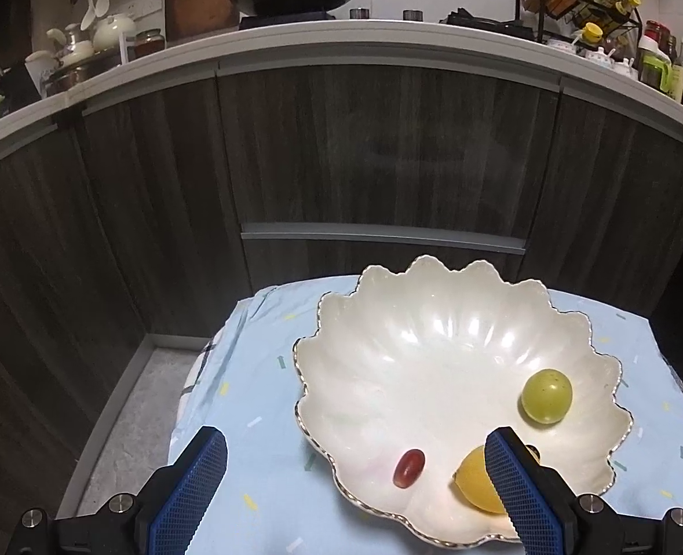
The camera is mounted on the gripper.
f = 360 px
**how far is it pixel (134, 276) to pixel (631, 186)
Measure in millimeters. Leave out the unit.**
1166

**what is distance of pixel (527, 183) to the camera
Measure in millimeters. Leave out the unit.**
583

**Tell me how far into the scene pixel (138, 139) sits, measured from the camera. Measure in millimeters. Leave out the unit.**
606

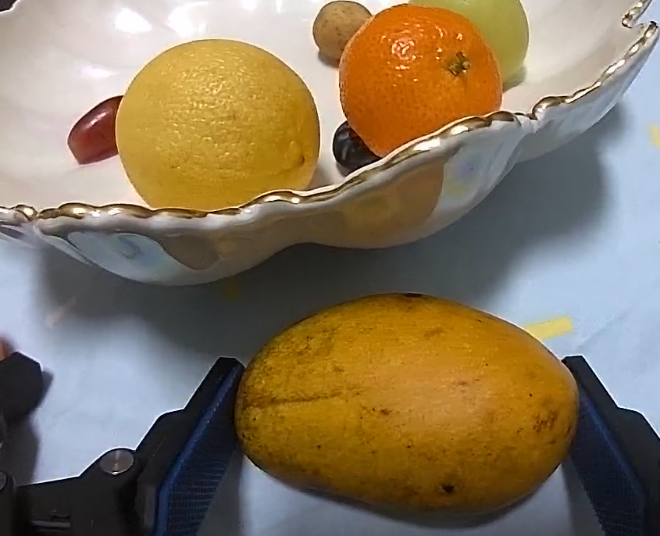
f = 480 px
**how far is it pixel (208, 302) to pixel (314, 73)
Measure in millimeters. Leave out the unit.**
108

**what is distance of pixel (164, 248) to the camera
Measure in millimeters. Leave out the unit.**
83

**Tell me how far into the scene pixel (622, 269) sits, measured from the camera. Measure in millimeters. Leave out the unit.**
127

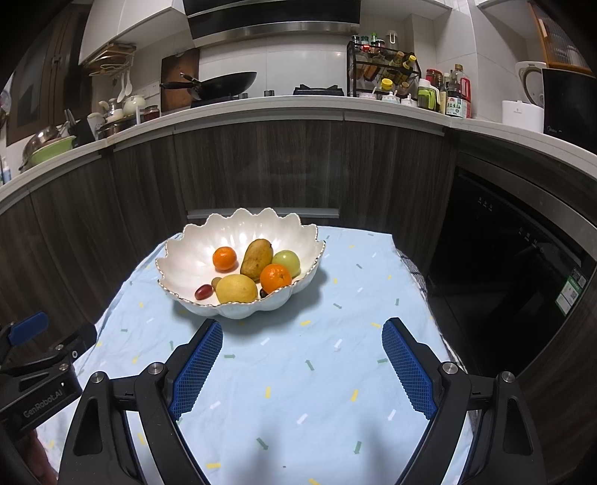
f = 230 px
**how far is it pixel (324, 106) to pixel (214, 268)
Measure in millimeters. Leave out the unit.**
548

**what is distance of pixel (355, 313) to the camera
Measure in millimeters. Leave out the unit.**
325

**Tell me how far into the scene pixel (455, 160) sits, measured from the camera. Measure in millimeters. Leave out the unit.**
606

